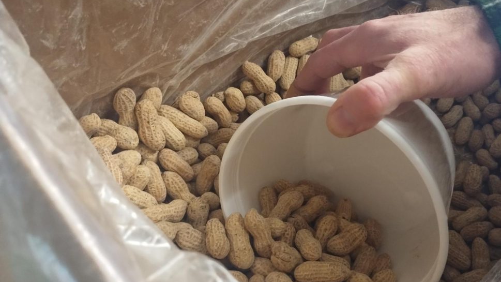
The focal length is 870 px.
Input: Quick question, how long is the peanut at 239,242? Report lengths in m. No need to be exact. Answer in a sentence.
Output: From one end to the other, the peanut at 239,242 is roughly 0.04 m.
